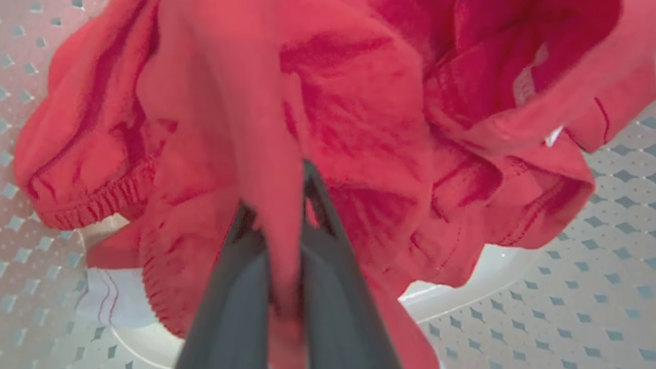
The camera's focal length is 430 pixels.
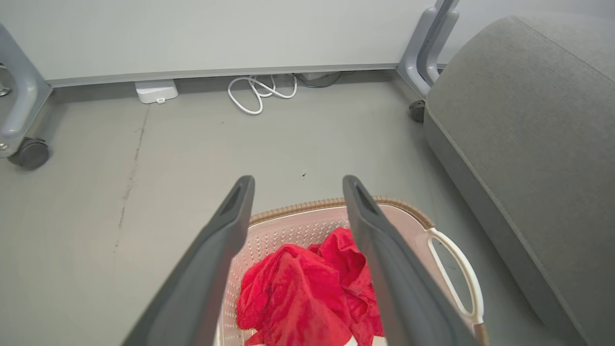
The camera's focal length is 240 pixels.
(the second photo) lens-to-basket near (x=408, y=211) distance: 328 millimeters
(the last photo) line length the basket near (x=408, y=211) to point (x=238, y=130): 425 millimeters
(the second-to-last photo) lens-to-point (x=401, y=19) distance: 137 millimeters
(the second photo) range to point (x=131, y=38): 475 millimeters
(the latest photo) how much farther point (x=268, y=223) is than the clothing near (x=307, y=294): 47 millimeters
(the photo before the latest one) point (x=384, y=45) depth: 118 millimeters
